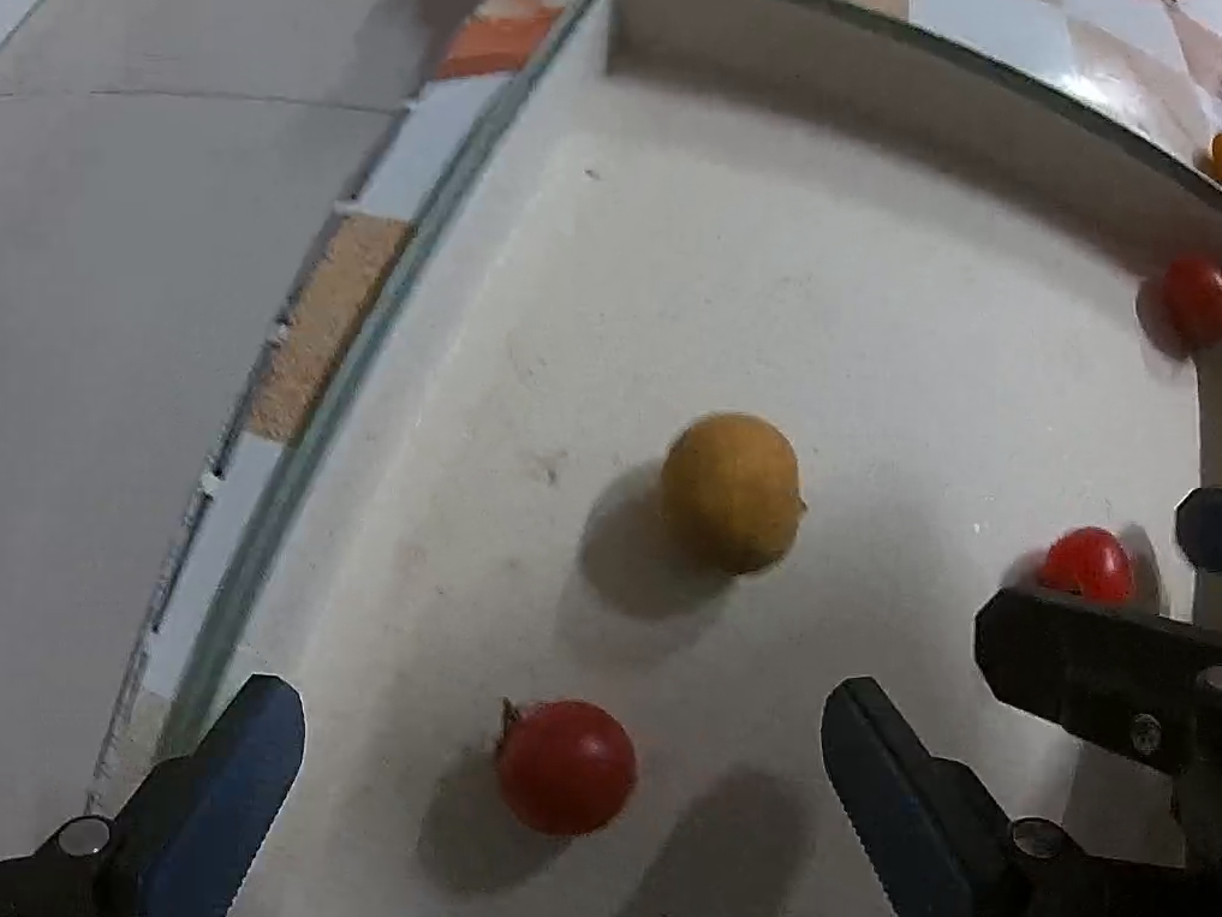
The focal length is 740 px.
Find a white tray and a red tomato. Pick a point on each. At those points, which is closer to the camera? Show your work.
White tray: at (784, 206), depth: about 16.7 cm
Red tomato: at (564, 760), depth: about 11.2 cm
Depths: 11.2 < 16.7
Closer to the camera: red tomato
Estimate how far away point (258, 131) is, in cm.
92.1
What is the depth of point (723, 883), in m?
0.12
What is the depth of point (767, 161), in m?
0.17
